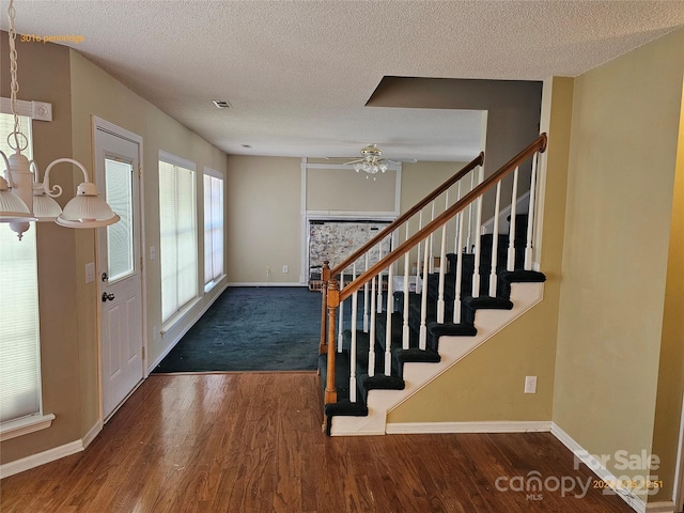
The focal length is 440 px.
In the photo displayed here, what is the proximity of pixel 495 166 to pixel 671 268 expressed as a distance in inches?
72.2

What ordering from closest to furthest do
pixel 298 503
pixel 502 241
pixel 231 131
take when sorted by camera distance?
1. pixel 298 503
2. pixel 502 241
3. pixel 231 131

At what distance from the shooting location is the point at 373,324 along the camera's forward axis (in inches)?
112

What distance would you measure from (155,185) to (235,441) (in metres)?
2.29

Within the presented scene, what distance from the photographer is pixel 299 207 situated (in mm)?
7852

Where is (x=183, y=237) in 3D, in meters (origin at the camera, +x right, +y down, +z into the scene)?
(-1.79, -0.21, 4.98)

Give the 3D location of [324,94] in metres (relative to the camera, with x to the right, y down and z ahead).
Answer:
(-0.13, -1.21, 3.31)

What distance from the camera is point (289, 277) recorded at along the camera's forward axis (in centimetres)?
796

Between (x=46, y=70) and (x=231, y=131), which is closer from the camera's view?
(x=46, y=70)

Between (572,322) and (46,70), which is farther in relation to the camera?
(572,322)

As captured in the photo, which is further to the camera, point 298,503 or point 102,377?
point 102,377

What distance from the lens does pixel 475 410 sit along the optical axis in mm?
2957

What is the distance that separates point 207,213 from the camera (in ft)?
20.5

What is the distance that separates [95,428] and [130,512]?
85 cm

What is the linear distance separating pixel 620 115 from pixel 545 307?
3.99 ft

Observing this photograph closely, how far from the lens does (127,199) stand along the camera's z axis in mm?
3271

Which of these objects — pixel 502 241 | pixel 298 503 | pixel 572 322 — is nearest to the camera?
pixel 298 503

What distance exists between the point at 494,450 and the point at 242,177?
20.3 feet

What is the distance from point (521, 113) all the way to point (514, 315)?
1.78 meters

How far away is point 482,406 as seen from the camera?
2.96 meters

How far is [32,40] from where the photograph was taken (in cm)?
229

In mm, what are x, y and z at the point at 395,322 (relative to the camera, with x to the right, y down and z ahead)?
(436, 531, 3568)

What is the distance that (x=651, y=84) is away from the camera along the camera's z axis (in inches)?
85.6
